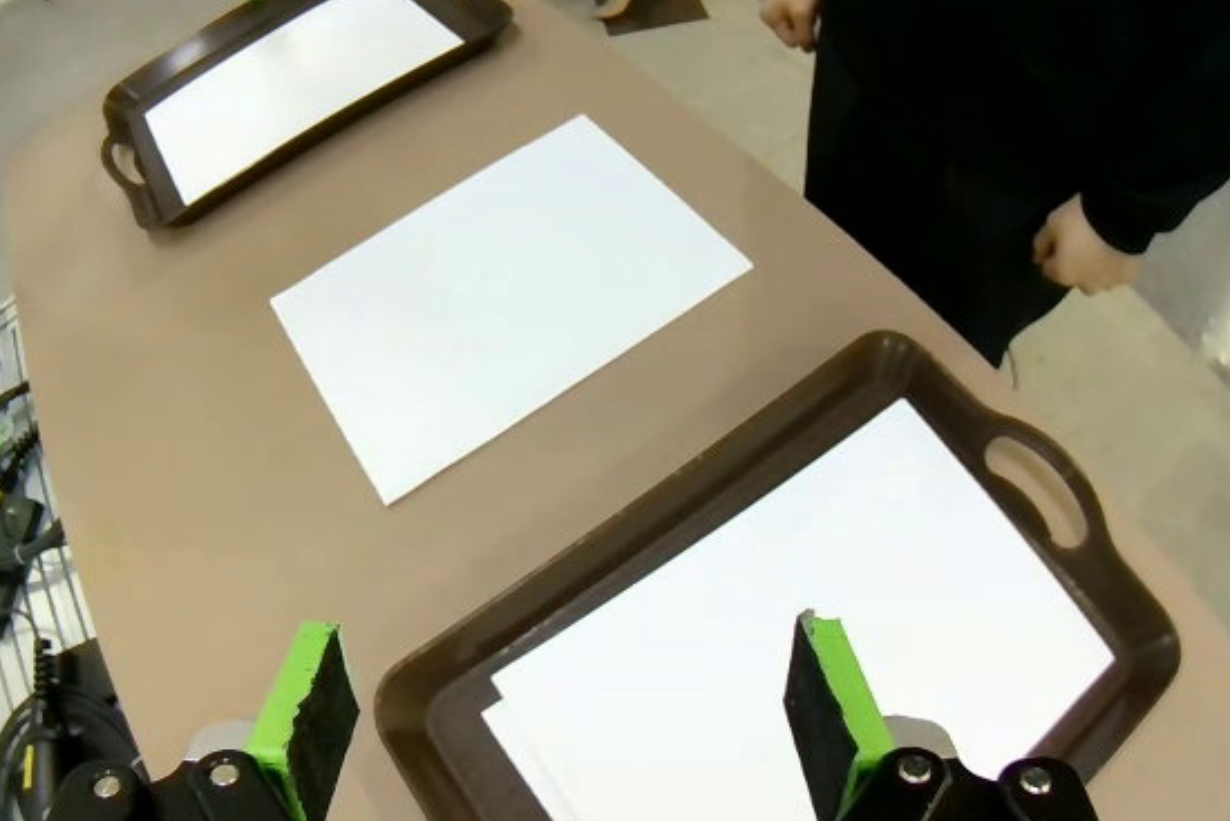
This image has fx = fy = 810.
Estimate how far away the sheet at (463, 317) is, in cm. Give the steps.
True size ≈ 29.2 cm
Edge pixels: (327, 404), (664, 189)
Apparent size = sqrt((664 - 327)^2 + (404 - 189)^2) = 400 px
Distance from the camera = focal length * true size / apparent size = 810 * 29.2 / 400 = 59.1 cm
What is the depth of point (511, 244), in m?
0.59
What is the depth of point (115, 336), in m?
0.60
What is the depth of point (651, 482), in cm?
48.1
